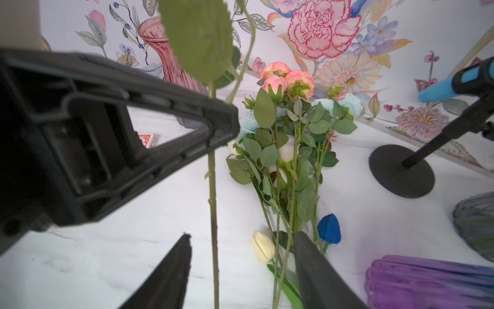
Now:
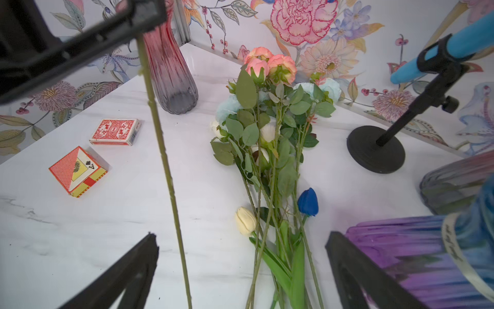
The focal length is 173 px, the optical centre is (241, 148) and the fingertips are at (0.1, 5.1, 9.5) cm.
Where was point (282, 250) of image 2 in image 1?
[302, 281]
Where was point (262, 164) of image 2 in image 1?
[280, 186]
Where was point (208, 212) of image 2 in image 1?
[223, 235]
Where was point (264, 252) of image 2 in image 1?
[283, 283]
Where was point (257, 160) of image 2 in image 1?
[275, 181]
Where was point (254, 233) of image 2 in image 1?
[272, 260]
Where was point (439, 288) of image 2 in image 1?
out of view
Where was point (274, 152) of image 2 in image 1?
[293, 173]
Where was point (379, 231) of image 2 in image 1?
[412, 273]
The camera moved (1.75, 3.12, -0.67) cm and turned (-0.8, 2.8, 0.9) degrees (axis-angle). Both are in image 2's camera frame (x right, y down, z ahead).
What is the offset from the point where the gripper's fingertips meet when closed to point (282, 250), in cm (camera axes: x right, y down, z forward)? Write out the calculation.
Match in image 1: (302, 281)
Lens distortion: small
Corrected for the turn = (302, 281) rotated by (0.8, -2.8, -0.9) degrees = (294, 274)
Disparity in y = 274 - 250 = 24 px
Pixels from centre = 274 - 148 = 126 px
Depth = (focal length · move down - pixels from centre · move ahead) / disparity = (173 · 3.12 - 126 · (-0.67)) / 24 = (539.76 - (-84.42)) / 24 = 624.18 / 24 = 26.0 cm
Right of the camera ≈ 6.2 cm
Down from the camera ≈ 14.4 cm
Offset = (right, down, depth) - fingertips = (6.2, 14.4, 26.0) - (0.1, 5.1, 9.5) = (6.1, 9.3, 16.5) cm
Between the fingers? no
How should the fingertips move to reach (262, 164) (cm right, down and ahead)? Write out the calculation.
Match in image 1: (280, 186)
Lens distortion: small, but non-square pixels can throw off triangulation
Depth ≈ 33.4 cm
Right of the camera ≈ 4.2 cm
Down from the camera ≈ 3.0 cm
Offset = (right, down, depth) - fingertips = (4.2, 3.0, 33.4) - (0.1, 5.1, 9.5) = (4.1, -2.1, 23.9) cm
Between the fingers? no
